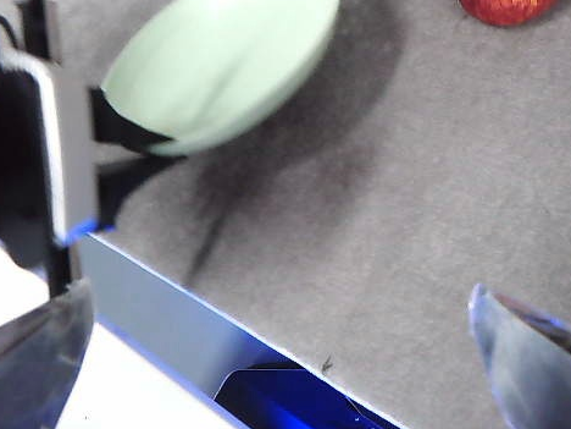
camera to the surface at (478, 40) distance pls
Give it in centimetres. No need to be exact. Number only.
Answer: 36
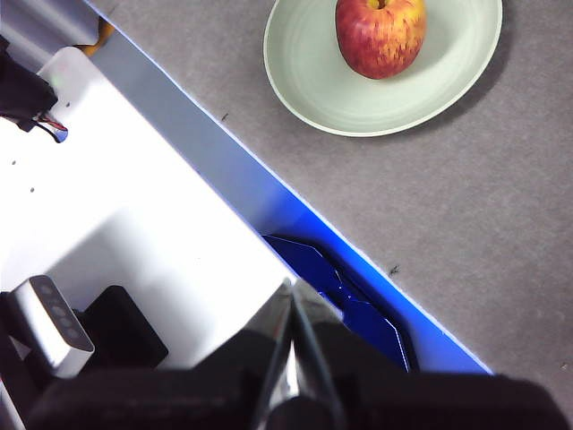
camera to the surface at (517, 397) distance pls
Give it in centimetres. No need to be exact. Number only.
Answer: 5
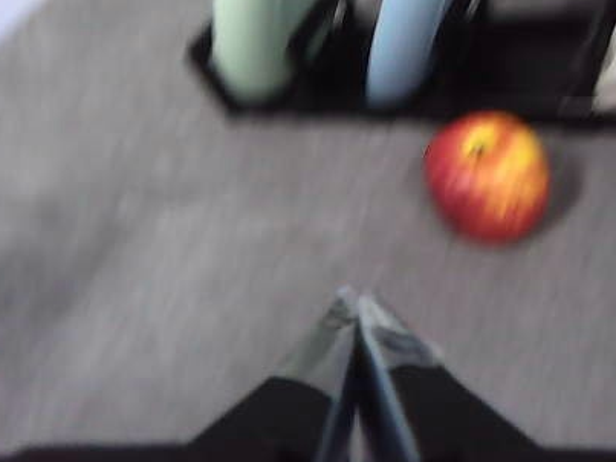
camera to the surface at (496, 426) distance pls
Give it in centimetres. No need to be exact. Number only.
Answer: 9
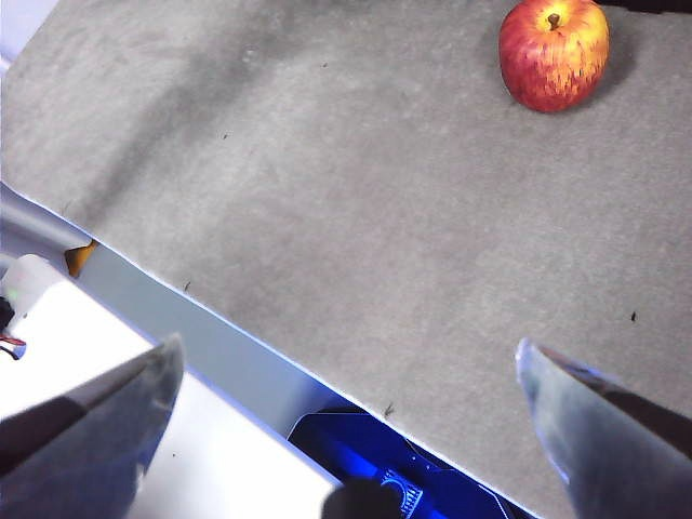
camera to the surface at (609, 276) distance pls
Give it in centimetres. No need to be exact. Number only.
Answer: 31
